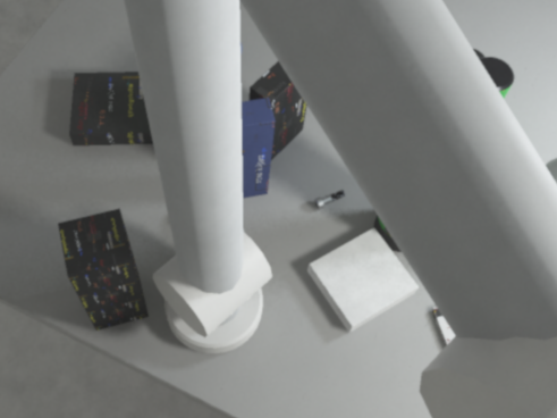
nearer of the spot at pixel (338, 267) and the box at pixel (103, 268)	box at pixel (103, 268)
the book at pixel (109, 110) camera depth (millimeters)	1131
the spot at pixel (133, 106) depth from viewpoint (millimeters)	1138
